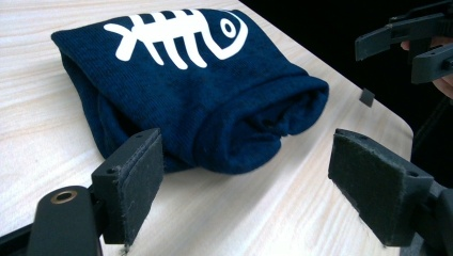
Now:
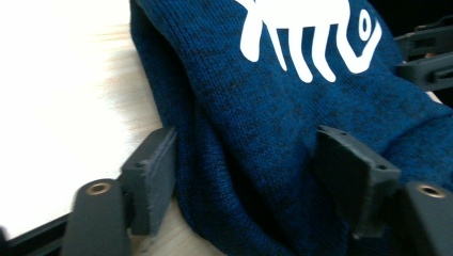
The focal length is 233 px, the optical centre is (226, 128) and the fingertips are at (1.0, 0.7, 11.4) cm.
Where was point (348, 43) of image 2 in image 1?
[214, 41]
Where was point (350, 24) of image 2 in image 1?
[212, 29]
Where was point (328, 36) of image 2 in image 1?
[196, 40]
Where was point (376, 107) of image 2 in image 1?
[232, 76]
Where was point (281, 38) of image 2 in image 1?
[158, 48]
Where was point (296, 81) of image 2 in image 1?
[174, 69]
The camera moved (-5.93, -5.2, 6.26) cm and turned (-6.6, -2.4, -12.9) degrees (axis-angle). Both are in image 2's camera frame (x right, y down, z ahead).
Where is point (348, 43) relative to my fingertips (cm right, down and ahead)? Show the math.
Same point in image 1: (214, 41)
Lens distortion: small
Corrected for the turn = (214, 41) rotated by (6.6, 2.4, 12.9) degrees = (247, 10)
Shift in x = 247 - 348 = -101 px
Pixels from centre = 247 - 226 = 21 px
Depth = (focal length * move right - pixels from centre * move ahead) / shift = (233 * (-5.93) - 21 * 6.26) / (-101) = (-1381.69 - 131.46) / (-101) = -1513.15 / (-101) = 15.0 cm
Right of the camera = (x - centre x) * depth / focal length = (348 - 226) * 15.0 / 233 = 7.9 cm
Down from the camera = (y - centre y) * depth / focal length = (43 - 128) * 15.0 / 233 = -5.5 cm
Offset = (right, down, depth) - fingertips = (7.9, -5.5, 15.0) - (1.0, 0.7, 11.4) = (6.9, -6.2, 3.6) cm
Would the fingertips close on that exact spot? no
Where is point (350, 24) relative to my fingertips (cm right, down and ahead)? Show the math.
Same point in image 1: (212, 29)
Lens distortion: small
Corrected for the turn = (212, 29) rotated by (6.6, 2.4, 12.9) degrees = (248, -4)
Shift in x = 248 - 350 = -102 px
Pixels from centre = 248 - 226 = 22 px
Depth = (focal length * move right - pixels from centre * move ahead) / shift = (233 * (-5.93) - 22 * 6.26) / (-102) = (-1381.69 - 137.72) / (-102) = -1519.41 / (-102) = 14.9 cm
Right of the camera ~ 8.0 cm
Down from the camera ~ -6.8 cm
Offset = (right, down, depth) - fingertips = (8.0, -6.8, 14.9) - (1.0, 0.7, 11.4) = (7.0, -7.5, 3.5) cm
Would the fingertips close on that exact spot? no
